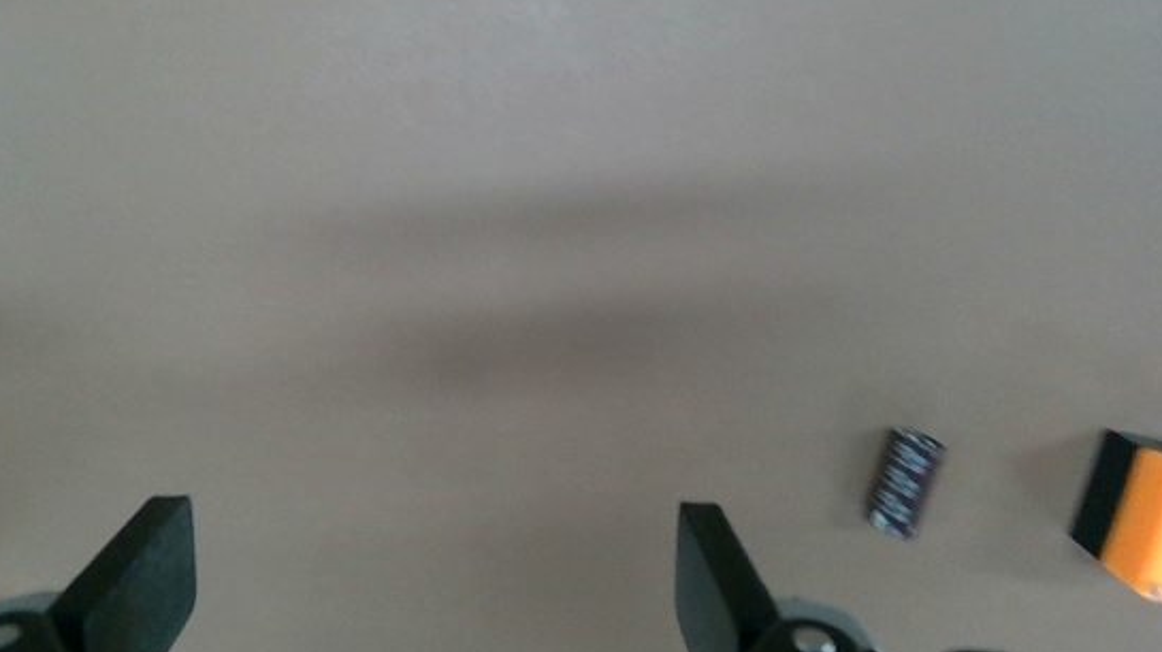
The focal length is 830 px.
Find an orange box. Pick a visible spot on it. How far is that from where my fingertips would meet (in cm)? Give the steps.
Where the fingertips would meet: at (443, 523), depth ≈ 16.4 cm
Orange box: at (1137, 540), depth ≈ 47.7 cm
Ahead = object depth - fingertip depth = 47.7 - 16.4 = 31.3 cm
Right of the fingertips ≈ 38.4 cm
Down from the fingertips ≈ 12.6 cm
Total distance = √(ahead² + right² + down²) = √(31.3² + 38.4² + 12.6²) = 51.1 cm
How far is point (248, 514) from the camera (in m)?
0.553
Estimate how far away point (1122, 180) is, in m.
0.492
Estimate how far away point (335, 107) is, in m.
0.510
